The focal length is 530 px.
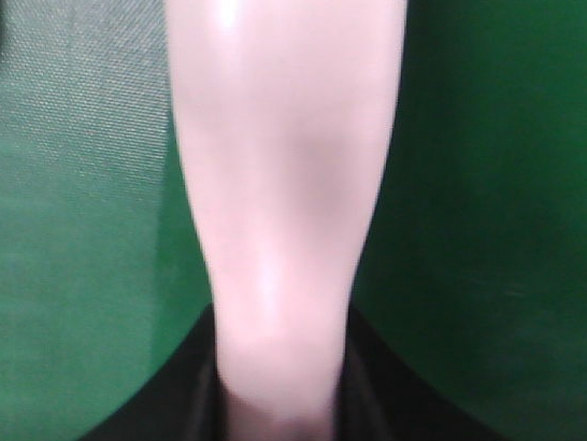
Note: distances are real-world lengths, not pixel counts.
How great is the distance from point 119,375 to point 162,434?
156 millimetres

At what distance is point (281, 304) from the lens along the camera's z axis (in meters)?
0.098

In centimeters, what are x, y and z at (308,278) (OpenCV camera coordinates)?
(0.3, 1.1, 9.7)

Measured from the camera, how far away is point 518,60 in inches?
7.02

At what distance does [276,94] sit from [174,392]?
5.0cm

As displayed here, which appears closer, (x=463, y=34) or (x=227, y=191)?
(x=227, y=191)

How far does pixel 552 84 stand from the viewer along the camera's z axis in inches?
7.11

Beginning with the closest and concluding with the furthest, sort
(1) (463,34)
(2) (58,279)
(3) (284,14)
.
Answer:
(3) (284,14) → (1) (463,34) → (2) (58,279)

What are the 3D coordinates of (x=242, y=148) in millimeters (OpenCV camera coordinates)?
(-9, -12, 90)

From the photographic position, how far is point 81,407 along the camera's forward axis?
0.216m

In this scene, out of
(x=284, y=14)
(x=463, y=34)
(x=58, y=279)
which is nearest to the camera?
(x=284, y=14)

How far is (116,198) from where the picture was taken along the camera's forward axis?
0.191 m

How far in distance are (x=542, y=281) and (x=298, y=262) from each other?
0.462 ft

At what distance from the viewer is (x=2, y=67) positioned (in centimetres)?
17.8

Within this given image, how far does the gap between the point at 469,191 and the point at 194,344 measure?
128 mm

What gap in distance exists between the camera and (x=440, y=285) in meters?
0.203

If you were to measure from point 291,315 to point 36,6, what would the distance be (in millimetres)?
142

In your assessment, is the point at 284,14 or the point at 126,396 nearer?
the point at 284,14

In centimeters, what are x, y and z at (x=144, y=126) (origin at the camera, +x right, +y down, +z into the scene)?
(-5.2, -3.3, 18.3)

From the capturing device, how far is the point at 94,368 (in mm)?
211

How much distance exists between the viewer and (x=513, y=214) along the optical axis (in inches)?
7.65

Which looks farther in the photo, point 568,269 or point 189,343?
point 568,269
